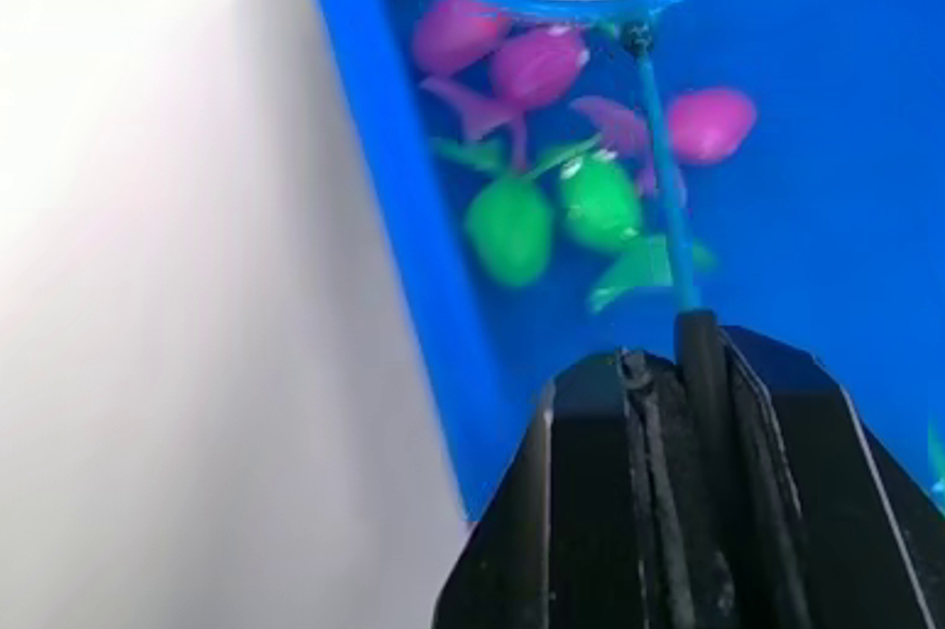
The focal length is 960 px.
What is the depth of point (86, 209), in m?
0.229
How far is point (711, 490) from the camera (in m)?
0.071
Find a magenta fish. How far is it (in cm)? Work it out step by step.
Position in the image: (459, 30)
Edges: (430, 8), (480, 58)
Span in pixels = sqrt((480 - 430)**2 + (58 - 8)**2) = 71 px
Physical span ~ 1.6 cm
Distance from the camera = focal length * physical span / span in pixels = 960 * 1.6 / 71 = 21.6 cm
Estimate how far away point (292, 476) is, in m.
0.207
